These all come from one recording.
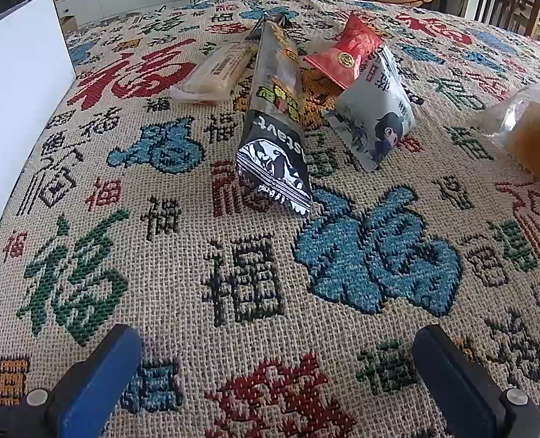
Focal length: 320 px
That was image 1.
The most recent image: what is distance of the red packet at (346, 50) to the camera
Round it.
roughly 21 cm
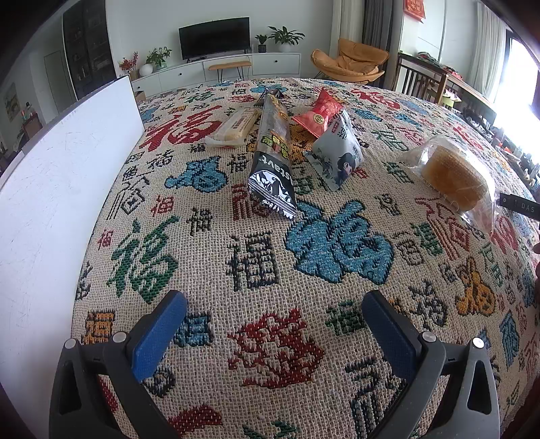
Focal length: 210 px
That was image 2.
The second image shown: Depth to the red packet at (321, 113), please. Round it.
roughly 21 cm
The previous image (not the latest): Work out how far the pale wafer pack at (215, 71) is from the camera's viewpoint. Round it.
roughly 21 cm
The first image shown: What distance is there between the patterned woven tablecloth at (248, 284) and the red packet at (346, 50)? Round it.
roughly 19 cm
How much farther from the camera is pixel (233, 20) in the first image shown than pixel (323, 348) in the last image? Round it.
24 cm
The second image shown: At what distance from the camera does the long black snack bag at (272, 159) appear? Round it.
roughly 15 cm
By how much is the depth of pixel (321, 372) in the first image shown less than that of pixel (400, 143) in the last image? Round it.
12 cm
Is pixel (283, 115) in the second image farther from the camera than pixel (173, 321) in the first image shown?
yes
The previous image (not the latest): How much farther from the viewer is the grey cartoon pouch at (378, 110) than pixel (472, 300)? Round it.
roughly 4 cm
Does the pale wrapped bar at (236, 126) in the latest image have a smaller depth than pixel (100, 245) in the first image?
no
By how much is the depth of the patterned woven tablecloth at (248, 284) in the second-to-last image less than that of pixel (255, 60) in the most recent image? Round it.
171 cm
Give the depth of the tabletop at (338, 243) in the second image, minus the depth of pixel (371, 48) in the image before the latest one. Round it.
-11 cm
